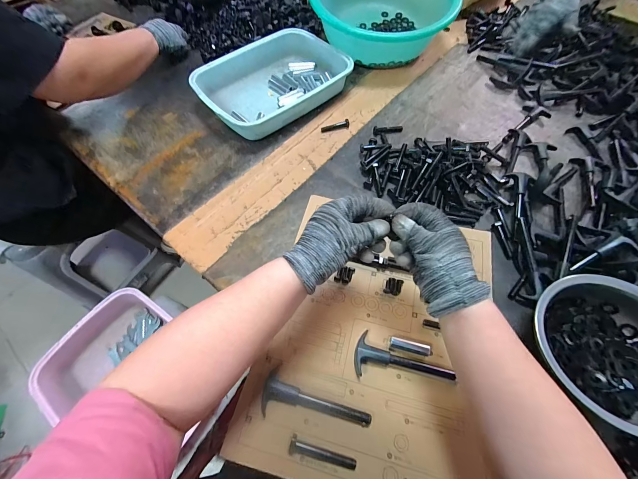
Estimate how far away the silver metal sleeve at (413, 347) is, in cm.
36.6
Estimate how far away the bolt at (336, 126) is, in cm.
58.8
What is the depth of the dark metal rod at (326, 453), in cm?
31.3
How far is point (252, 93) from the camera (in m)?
0.598
